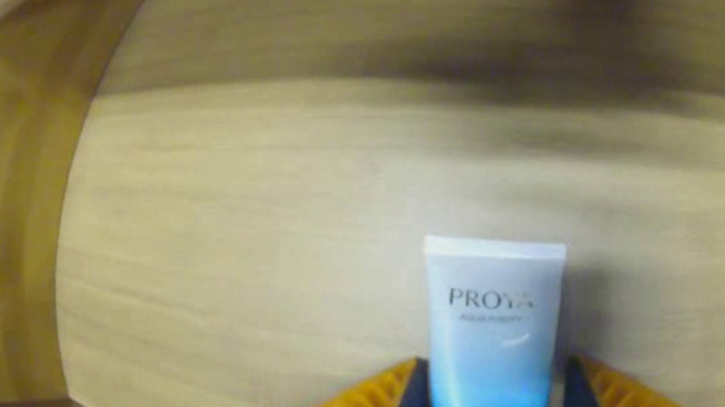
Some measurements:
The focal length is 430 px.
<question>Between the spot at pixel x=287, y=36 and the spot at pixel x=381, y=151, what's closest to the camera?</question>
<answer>the spot at pixel x=381, y=151</answer>
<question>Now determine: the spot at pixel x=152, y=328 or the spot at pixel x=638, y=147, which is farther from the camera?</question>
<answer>the spot at pixel x=152, y=328</answer>
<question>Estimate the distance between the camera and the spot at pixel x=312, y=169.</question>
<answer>approx. 160 millimetres</answer>
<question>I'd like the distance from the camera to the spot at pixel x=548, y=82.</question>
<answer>approx. 140 millimetres</answer>
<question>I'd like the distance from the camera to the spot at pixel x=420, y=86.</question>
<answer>approx. 154 millimetres</answer>
